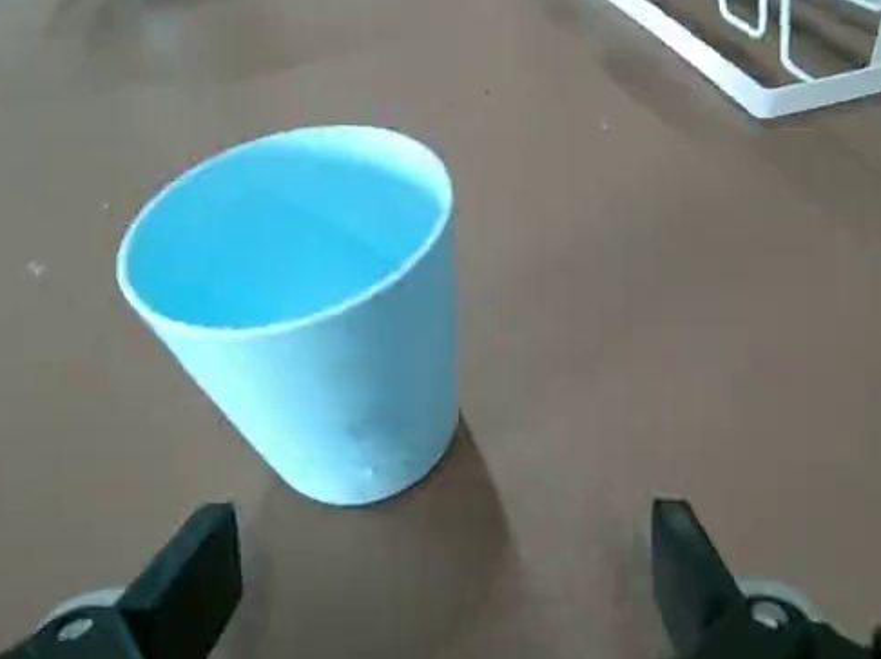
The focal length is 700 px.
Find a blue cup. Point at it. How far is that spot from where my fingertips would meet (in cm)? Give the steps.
Where the fingertips would meet: pixel (451, 505), depth ≈ 15.6 cm
Blue cup: pixel (289, 267), depth ≈ 20.0 cm
Forward = object depth − fingertip depth = 20.0 − 15.6 = 4.4 cm
Right of the fingertips ≈ -4.9 cm
Down from the fingertips ≈ -5.3 cm
Distance = √(forward² + right² + down²) = √(4.4² + (-4.9)² + (-5.3)²) = 8.5 cm
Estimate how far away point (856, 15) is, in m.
0.392
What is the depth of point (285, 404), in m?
0.151
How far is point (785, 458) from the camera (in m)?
0.193
